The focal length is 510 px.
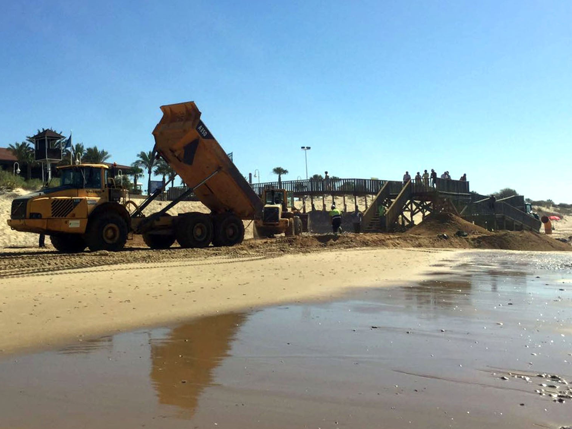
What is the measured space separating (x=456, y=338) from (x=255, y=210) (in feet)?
48.6

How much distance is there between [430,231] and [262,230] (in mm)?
7958

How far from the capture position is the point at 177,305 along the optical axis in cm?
762

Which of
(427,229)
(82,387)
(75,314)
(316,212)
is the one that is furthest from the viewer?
(316,212)

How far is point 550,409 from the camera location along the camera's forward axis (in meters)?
3.47

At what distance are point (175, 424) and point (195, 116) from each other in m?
14.7

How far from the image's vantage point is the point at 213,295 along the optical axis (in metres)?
8.55

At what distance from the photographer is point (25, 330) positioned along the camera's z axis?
593 centimetres

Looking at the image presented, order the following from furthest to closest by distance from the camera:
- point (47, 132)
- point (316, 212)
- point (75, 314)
1. point (316, 212)
2. point (47, 132)
3. point (75, 314)

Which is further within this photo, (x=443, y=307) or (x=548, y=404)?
(x=443, y=307)

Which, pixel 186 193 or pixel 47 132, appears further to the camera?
pixel 47 132

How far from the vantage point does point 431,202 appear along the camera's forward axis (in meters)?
29.4

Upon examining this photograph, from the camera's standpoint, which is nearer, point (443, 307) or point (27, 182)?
point (443, 307)

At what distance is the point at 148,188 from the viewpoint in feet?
61.6

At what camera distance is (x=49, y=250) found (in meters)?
17.7

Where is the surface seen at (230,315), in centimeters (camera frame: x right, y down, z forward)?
(-76, 138, 699)

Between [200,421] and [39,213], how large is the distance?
12758 millimetres

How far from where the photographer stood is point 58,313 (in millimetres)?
6867

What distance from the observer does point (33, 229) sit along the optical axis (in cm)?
1451

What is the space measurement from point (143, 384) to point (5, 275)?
764 centimetres

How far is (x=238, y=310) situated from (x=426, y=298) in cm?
314

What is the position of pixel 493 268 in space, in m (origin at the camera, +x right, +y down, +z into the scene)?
(5.39, 1.42, 13.15)

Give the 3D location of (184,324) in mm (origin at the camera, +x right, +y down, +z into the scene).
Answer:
(-1275, 1379, 6386)
